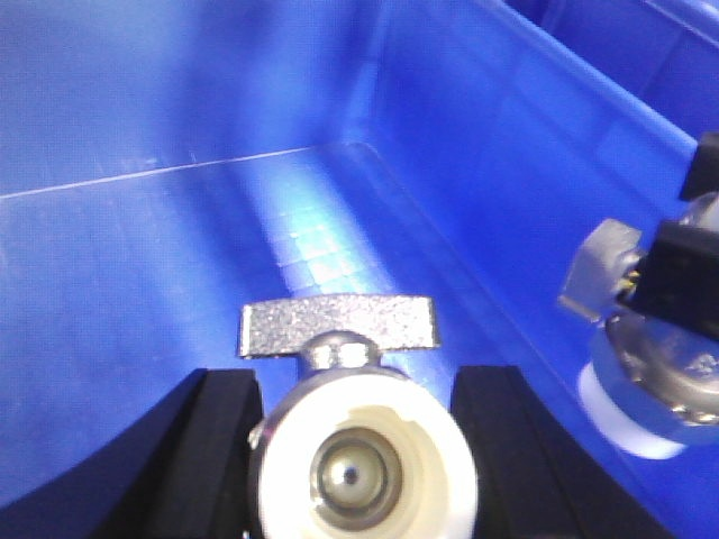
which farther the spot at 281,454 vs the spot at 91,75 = spot at 91,75
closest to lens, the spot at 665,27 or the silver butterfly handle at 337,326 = silver butterfly handle at 337,326
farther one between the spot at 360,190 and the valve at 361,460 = spot at 360,190
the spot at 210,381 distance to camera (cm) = 9.9
